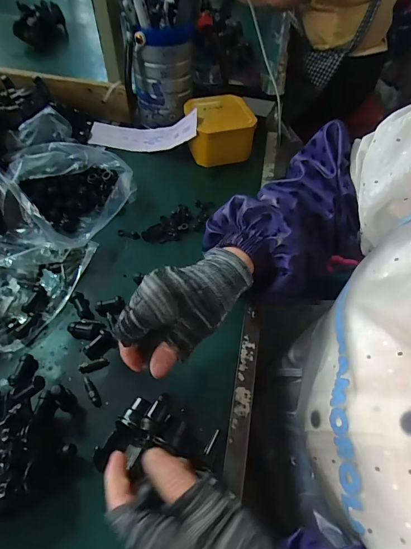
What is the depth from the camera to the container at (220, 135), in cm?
54.2
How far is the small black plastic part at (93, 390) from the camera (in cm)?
33.8
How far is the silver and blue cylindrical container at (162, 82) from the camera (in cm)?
55.0
